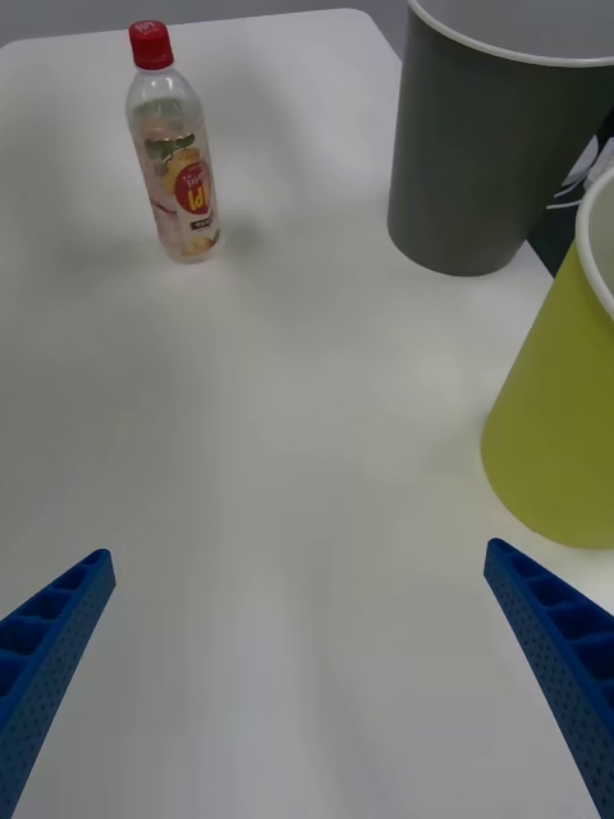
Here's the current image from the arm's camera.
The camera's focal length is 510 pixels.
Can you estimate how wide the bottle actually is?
Approx. 6.2 centimeters

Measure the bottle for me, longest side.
Approx. 20.6 centimeters

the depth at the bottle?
Approx. 43.3 centimeters

